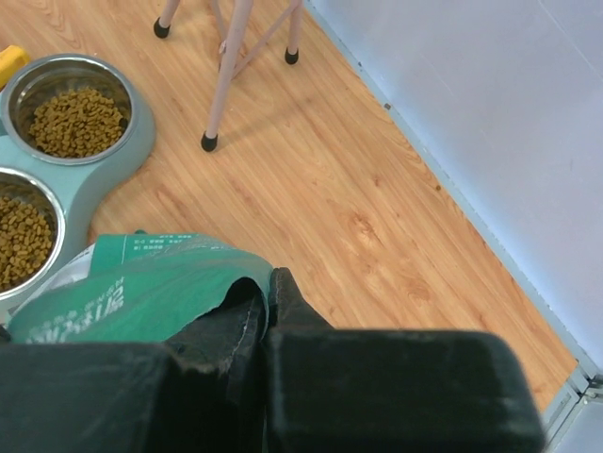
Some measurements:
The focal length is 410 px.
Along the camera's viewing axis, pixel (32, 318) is 156 mm out.
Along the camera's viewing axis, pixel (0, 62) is 435 mm out.
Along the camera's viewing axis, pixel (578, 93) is 440 mm out.
